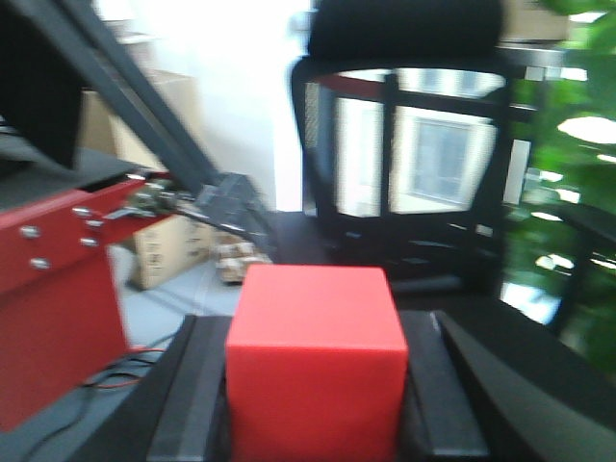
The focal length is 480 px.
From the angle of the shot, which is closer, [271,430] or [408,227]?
[271,430]

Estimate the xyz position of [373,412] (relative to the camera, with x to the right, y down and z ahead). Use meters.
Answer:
(0.012, 0.036, 0.086)

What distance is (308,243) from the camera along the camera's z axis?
113.5 centimetres

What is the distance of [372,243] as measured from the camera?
1098 millimetres

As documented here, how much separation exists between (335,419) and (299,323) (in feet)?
0.06

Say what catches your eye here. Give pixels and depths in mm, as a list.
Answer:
- magnetic block [315,361]: 82 mm

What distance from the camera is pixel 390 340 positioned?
0.09m

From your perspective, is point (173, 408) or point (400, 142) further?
point (400, 142)

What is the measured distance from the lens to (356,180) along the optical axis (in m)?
1.05

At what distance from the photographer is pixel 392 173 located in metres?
1.03

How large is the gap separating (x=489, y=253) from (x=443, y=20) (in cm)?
50.6

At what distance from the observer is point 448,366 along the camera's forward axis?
0.09 m

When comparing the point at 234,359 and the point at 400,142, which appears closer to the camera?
the point at 234,359

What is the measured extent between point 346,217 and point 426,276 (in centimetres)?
24.3

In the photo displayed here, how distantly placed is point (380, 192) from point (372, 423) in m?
0.97

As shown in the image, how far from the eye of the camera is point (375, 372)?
8.4 cm

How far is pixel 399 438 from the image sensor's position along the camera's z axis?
9.3 centimetres

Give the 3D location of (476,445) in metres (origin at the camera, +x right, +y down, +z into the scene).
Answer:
(0.026, 0.036, 0.073)
